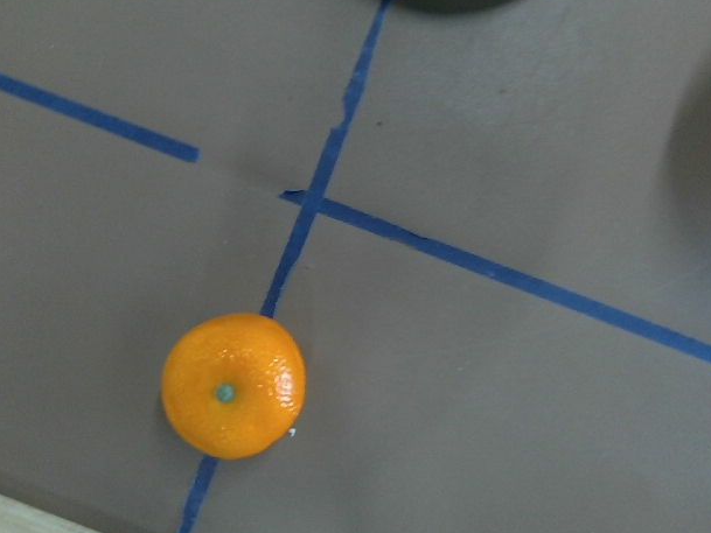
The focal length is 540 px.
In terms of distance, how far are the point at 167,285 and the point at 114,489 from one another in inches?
4.92

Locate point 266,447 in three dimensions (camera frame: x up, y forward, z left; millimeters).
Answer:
(-97, 290, 48)

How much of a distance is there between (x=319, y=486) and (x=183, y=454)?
8.2cm

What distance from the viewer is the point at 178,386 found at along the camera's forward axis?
0.28 metres

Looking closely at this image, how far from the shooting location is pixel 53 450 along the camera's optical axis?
0.32 metres

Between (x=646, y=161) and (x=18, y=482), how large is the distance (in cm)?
41.8

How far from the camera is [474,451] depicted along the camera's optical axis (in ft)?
1.05

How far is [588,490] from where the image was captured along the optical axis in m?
0.32

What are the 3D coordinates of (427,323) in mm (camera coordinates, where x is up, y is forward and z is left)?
(-34, 320, -43)

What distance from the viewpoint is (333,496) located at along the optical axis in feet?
1.05

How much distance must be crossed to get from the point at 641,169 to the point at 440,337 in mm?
155

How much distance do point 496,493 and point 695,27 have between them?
302mm

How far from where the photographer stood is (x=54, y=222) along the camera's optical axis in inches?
12.53

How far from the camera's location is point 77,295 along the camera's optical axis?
319 millimetres

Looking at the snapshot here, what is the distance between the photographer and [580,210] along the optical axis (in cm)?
32.0

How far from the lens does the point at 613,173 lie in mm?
320

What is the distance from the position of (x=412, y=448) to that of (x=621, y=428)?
0.12 m

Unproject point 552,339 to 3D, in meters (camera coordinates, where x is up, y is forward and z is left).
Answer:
(-0.044, 0.321, -0.117)
